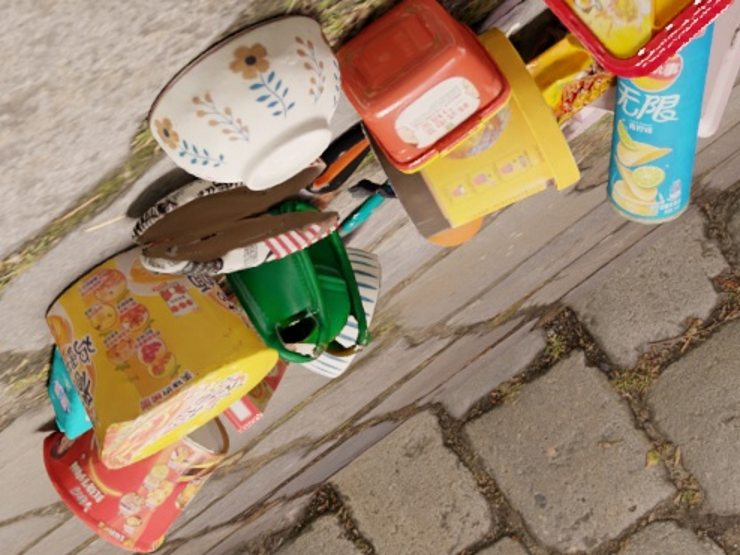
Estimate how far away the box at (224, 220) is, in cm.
91.5
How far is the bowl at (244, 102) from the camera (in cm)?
77.7
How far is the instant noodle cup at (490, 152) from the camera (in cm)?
93.0
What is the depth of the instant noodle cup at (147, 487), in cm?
120.1
